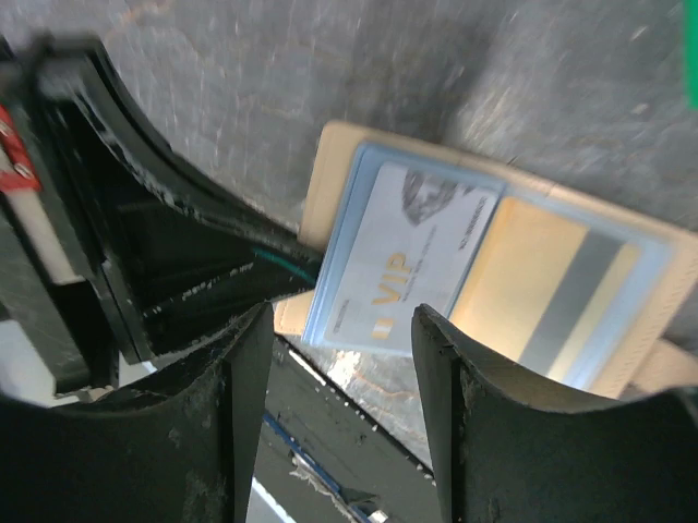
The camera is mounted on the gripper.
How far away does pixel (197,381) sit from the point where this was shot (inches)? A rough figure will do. It's 3 in away.
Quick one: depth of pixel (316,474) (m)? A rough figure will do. Roughly 0.28 m.
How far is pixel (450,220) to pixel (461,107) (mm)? Somewhere around 52 mm.
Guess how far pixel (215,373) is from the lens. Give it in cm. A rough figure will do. Roughly 9 cm.
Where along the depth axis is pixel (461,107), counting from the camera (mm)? It's roughly 188 mm from the lens.
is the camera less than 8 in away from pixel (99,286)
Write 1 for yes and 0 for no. 1
